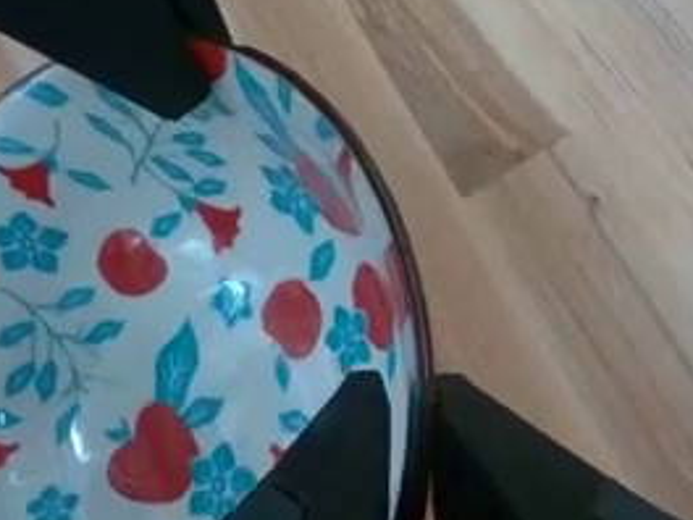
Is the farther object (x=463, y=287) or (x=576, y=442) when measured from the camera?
(x=463, y=287)

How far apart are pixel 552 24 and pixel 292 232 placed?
18.3cm

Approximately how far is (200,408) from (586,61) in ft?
0.631

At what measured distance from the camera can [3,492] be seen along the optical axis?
0.497 ft

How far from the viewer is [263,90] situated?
128 millimetres

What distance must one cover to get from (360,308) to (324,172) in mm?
23

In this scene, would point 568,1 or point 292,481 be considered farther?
point 568,1

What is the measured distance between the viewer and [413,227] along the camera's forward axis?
293mm

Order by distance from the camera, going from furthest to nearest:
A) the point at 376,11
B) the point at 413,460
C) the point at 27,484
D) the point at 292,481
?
the point at 376,11 > the point at 27,484 > the point at 413,460 > the point at 292,481

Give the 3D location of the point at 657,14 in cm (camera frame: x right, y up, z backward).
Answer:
(10.1, 8.0, -27.9)

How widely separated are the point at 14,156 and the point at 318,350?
2.58 inches

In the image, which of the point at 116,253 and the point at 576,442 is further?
the point at 576,442

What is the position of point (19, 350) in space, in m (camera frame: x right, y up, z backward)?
(-0.061, -0.017, -0.157)

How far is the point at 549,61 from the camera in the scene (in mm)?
288

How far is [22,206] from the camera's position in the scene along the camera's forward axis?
0.507ft

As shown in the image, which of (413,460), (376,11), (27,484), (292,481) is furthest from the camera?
(376,11)

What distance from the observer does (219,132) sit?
0.143m

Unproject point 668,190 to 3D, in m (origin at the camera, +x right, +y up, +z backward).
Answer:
(0.099, 0.022, -0.267)

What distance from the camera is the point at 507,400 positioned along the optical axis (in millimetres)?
270

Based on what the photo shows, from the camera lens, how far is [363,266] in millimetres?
132

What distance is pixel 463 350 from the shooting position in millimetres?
279

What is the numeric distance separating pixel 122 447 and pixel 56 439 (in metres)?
0.013

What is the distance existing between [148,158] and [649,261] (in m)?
0.172
